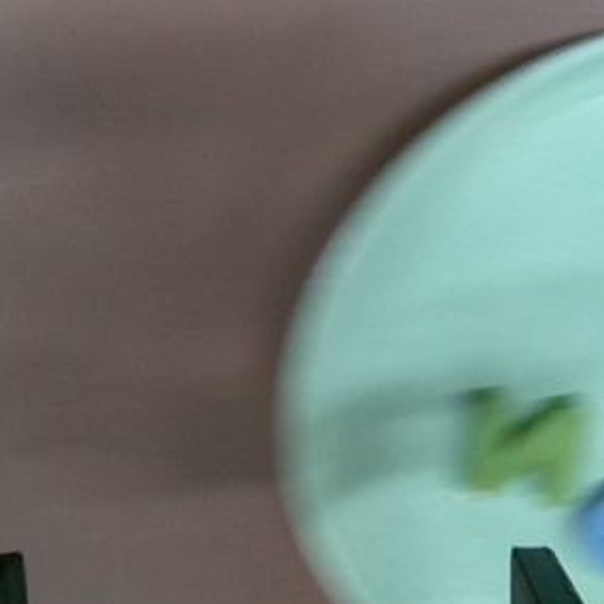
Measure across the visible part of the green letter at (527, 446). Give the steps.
Real span: about 3.2 cm
Edges: (461, 440), (581, 452)
Apparent span = sqrt((581 - 461)^2 + (452 - 440)^2) = 121 px
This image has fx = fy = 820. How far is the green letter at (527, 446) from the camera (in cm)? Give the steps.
Distance from the camera = focal length * real span / apparent span = 820 * 3.2 / 121 = 21.7 cm
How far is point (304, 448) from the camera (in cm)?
20.3
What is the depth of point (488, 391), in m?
0.217
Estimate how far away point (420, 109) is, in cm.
19.8
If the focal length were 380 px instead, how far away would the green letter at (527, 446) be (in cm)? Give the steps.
Distance from the camera = focal length * real span / apparent span = 380 * 3.2 / 121 = 10.0 cm
